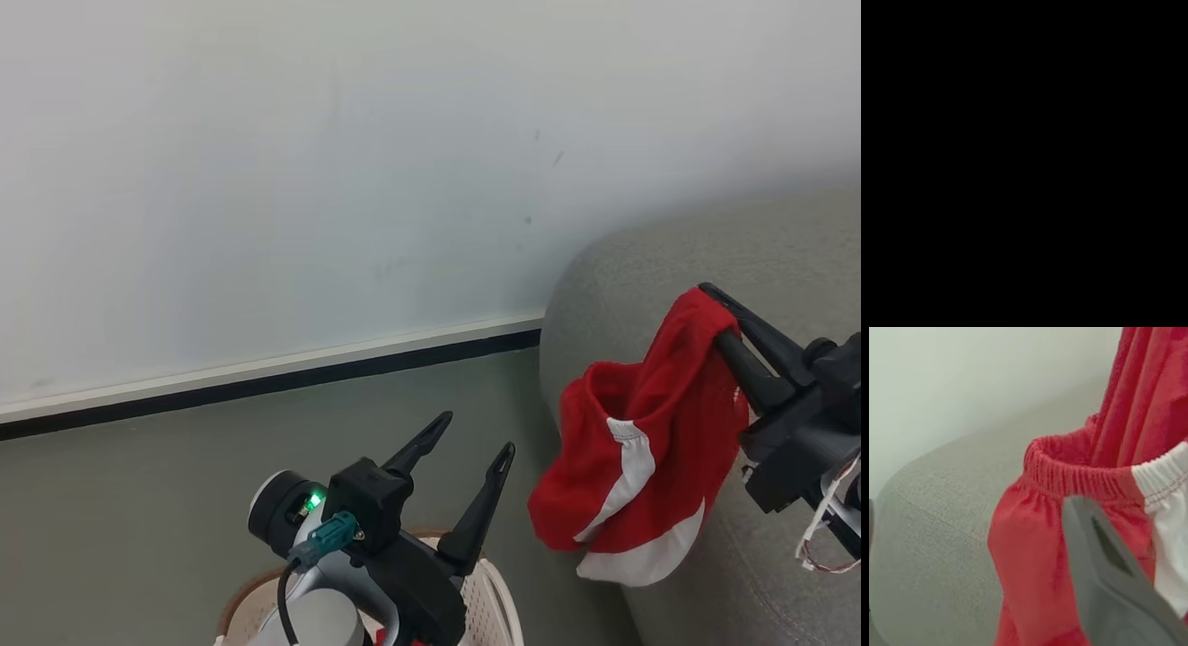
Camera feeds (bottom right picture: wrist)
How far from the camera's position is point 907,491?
545 mm

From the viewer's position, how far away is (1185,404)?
0.203 metres

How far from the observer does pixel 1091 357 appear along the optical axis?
1.096 m

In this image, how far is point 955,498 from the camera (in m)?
0.524

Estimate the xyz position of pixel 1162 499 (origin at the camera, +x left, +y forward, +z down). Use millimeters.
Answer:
(-53, 197, 5)

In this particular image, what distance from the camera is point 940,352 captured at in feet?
2.407

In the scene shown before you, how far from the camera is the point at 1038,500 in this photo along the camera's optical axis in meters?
0.201

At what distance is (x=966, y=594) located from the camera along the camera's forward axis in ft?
1.574

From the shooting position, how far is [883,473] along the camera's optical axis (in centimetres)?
72.0

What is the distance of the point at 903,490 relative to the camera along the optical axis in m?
0.549

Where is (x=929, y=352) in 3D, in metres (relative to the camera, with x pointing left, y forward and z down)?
(0.149, 0.717, -0.205)
